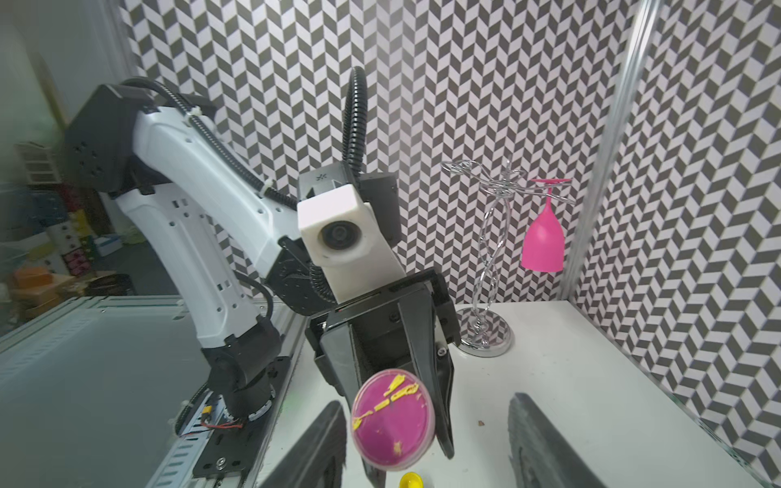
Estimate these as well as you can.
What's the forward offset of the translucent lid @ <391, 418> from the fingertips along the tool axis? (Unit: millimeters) 8
